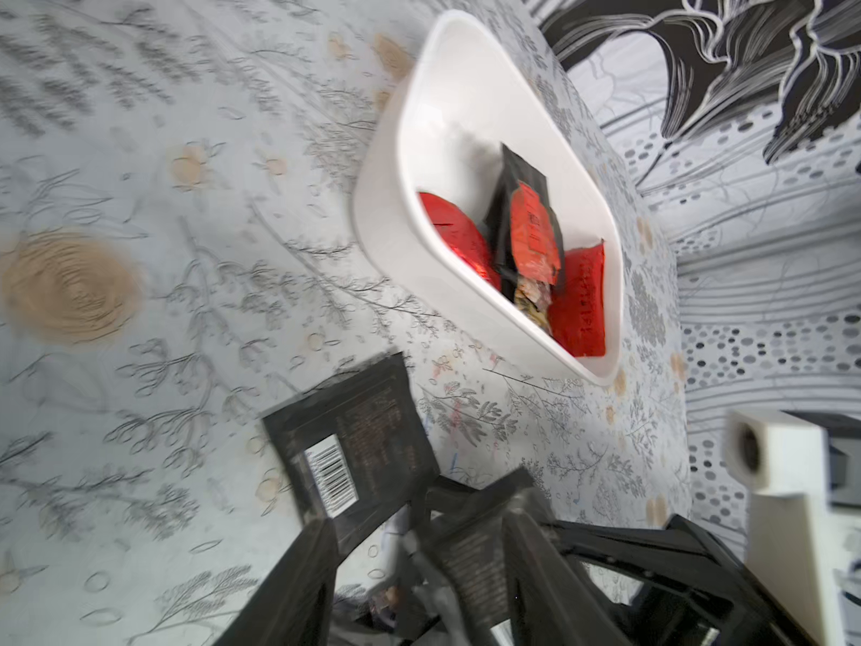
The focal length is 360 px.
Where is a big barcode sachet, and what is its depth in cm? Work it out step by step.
Location: (347, 436)
Edges: (330, 385), (386, 519)
Size in pixels = sqrt((386 - 330)^2 + (519 - 385)^2) = 145 px
Actual size: about 7.6 cm
Distance from the camera = focal length * actual size / size in pixels = 360 * 7.6 / 145 = 18.9 cm
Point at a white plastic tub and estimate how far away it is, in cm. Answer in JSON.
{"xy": [466, 104], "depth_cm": 26.9}
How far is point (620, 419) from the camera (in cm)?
43.3
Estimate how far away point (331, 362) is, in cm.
20.0
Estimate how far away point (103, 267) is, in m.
0.142
